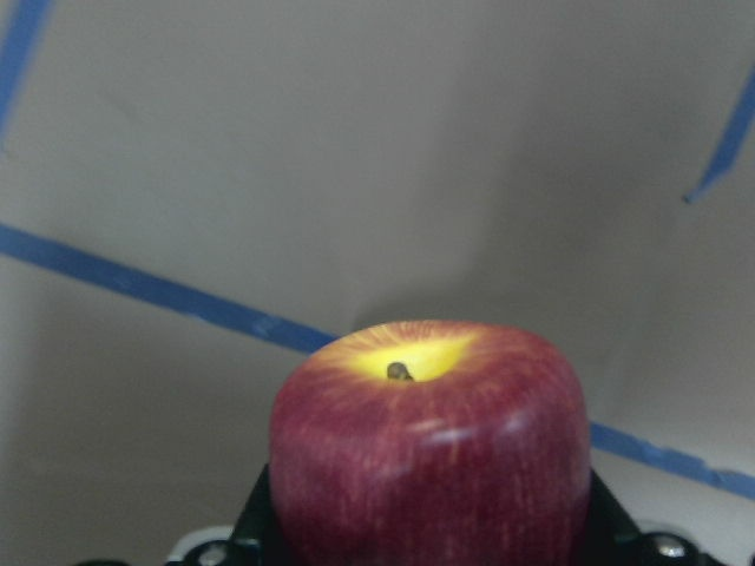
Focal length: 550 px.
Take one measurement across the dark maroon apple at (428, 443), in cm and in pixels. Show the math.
Physical size: about 9.0 cm
Edge pixels: (270, 443), (588, 443)
Size in the image = 588 - 270 = 318 px
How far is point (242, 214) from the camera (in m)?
0.186
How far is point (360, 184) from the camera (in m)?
0.190
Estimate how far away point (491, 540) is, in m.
0.133
